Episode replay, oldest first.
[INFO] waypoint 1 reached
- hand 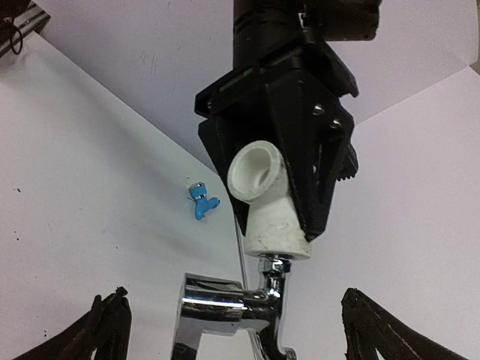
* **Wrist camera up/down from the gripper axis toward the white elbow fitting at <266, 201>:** up
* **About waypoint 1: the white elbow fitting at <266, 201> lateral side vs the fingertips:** right
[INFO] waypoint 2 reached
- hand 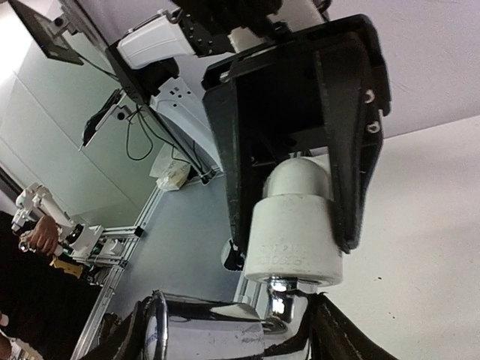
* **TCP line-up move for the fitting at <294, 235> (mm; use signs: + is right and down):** [+17, -36]
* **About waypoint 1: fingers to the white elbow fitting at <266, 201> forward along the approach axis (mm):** 50
